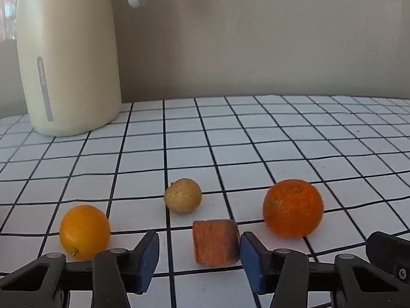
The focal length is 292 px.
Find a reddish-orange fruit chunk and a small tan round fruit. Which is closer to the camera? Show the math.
Reddish-orange fruit chunk: at (215, 241), depth ≈ 15.9 cm
Small tan round fruit: at (183, 195), depth ≈ 20.8 cm
Comparison: 15.9 < 20.8
Closer to the camera: reddish-orange fruit chunk
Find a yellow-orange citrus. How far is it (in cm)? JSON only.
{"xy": [84, 231], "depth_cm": 16.8}
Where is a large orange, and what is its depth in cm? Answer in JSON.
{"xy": [293, 208], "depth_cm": 18.1}
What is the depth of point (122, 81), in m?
0.452
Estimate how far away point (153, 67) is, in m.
0.449
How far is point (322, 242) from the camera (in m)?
0.191
